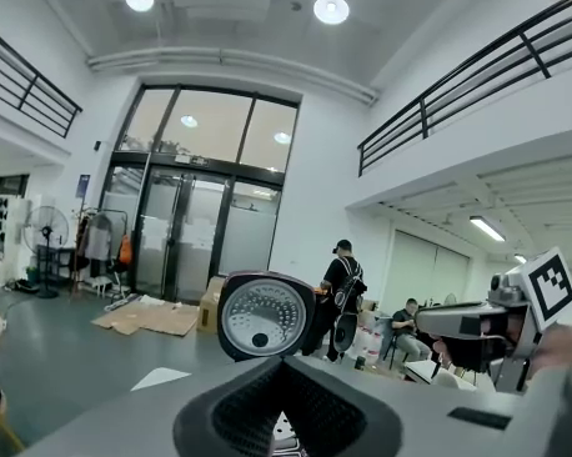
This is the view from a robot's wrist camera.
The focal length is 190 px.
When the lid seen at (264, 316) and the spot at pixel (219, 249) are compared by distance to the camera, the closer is the lid seen at (264, 316).
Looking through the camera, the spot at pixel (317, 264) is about 3.23 metres away.
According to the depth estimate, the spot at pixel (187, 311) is 2.69 metres from the camera.
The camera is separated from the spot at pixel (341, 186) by 3.49 metres.
